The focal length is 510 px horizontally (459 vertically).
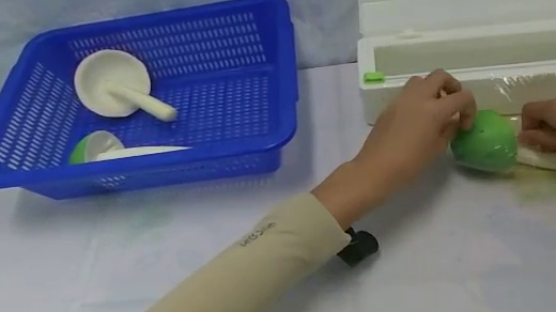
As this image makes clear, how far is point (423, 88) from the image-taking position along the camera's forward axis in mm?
466

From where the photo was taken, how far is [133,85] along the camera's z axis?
0.672 metres

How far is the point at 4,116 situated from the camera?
590mm

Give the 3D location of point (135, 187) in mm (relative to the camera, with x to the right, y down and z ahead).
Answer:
(-166, 39, 612)

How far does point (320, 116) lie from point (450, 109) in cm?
21.0

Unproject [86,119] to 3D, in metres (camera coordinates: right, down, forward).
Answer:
(-0.249, -0.053, 0.681)

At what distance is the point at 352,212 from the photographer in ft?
1.439

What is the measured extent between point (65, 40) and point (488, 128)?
0.527 m

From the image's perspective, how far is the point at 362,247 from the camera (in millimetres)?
477

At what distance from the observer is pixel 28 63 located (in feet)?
2.091

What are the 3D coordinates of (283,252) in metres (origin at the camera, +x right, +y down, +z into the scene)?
(0.005, 0.082, 0.400)

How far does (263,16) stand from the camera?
2.087 feet

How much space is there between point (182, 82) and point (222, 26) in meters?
0.105

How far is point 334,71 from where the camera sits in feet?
2.216

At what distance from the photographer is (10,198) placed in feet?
2.091
